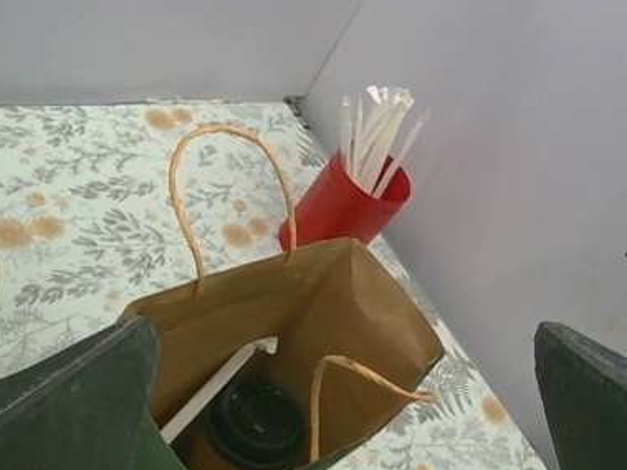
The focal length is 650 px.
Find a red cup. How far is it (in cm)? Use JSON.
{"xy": [335, 209], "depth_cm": 76.8}
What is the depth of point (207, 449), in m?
0.510
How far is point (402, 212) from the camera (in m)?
1.002
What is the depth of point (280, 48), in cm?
97.6
